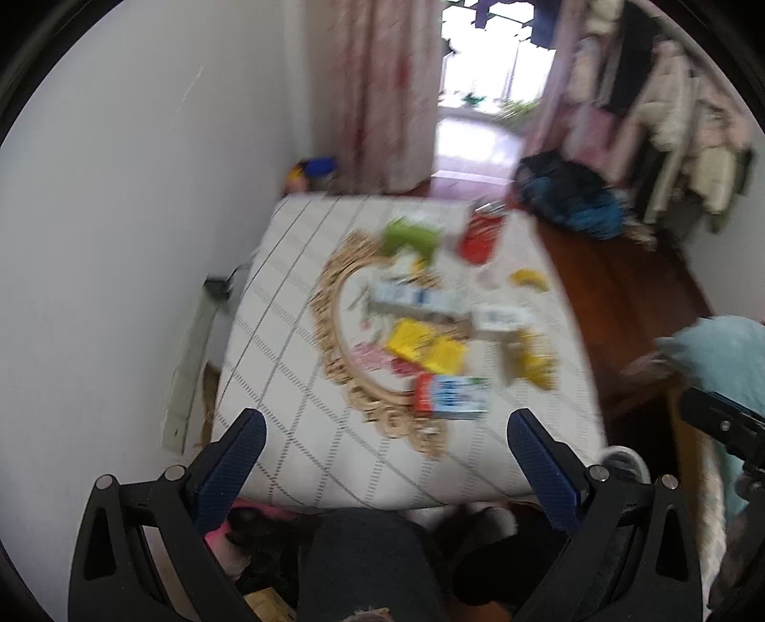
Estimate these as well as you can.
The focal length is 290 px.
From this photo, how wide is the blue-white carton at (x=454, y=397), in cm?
5.5 cm
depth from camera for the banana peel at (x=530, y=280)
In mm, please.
486 mm
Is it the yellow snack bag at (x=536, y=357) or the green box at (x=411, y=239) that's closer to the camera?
the yellow snack bag
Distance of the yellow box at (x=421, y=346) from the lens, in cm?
40.0 cm
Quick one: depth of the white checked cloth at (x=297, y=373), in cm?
38.1 cm
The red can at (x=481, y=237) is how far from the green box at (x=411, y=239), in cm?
11.4 cm
